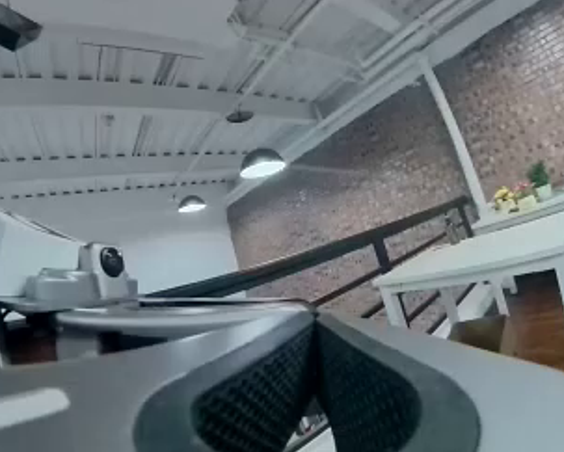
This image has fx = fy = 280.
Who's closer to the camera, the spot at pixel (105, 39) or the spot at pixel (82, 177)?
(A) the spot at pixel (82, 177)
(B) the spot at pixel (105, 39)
B
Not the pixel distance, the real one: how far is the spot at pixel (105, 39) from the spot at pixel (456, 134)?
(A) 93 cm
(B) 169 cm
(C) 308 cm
C
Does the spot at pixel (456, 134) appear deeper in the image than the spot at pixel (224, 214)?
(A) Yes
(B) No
B
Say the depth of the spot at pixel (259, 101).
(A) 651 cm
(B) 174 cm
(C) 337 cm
C
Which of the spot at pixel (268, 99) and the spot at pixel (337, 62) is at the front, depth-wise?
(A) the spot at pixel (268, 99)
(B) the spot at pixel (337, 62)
B
